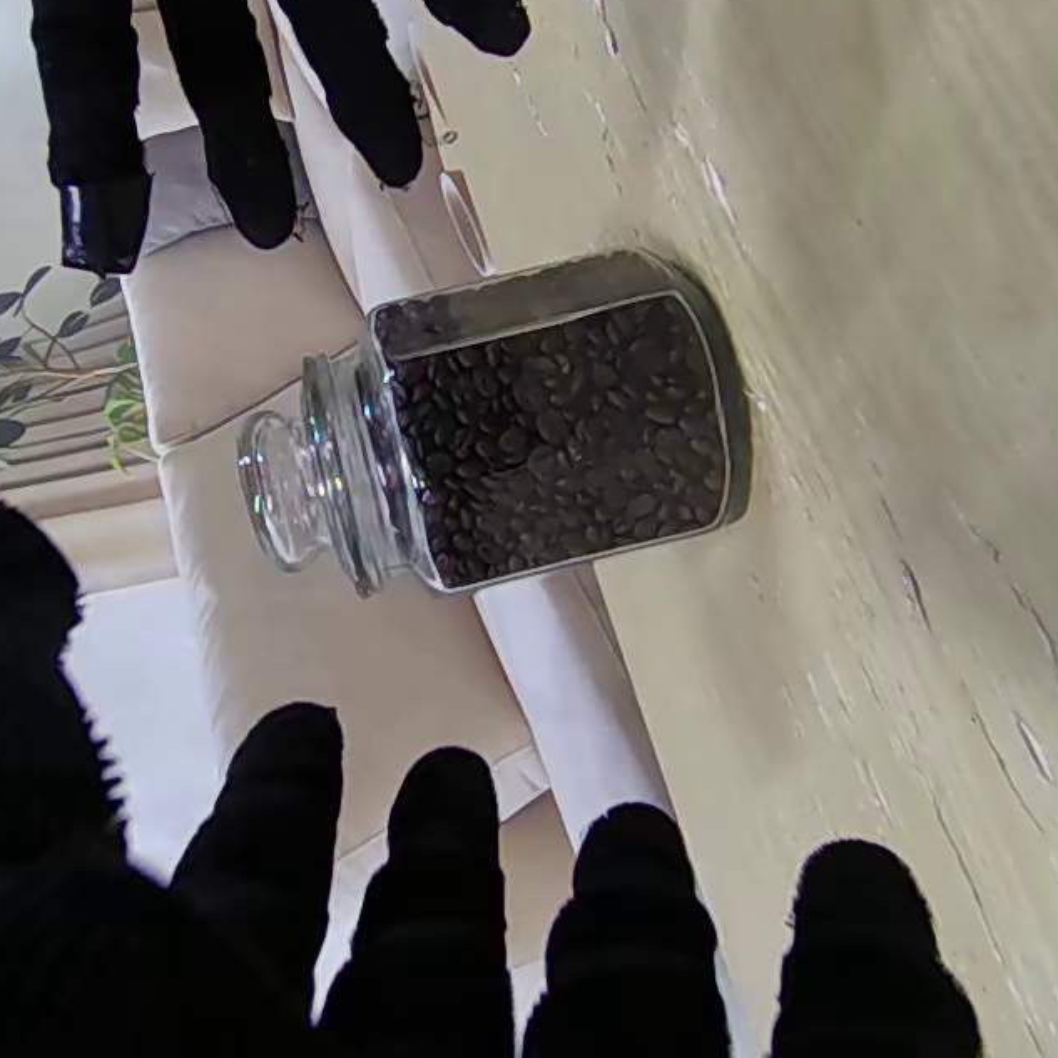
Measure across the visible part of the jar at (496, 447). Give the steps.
Actual size ~ 10.9 cm
Edge pixels: (458, 286), (527, 577)
Size in pixels = sqrt((527 - 458)**2 + (577 - 286)**2) = 299 px
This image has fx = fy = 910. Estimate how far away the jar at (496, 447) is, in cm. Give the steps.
Distance from the camera = focal length * actual size / size in pixels = 910 * 10.9 / 299 = 33.2 cm
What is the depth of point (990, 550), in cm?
20.6
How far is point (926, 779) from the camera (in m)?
0.261
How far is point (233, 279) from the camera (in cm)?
85.4
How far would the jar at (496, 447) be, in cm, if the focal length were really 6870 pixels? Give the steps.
Distance from the camera = focal length * actual size / size in pixels = 6870 * 10.9 / 299 = 250.4 cm
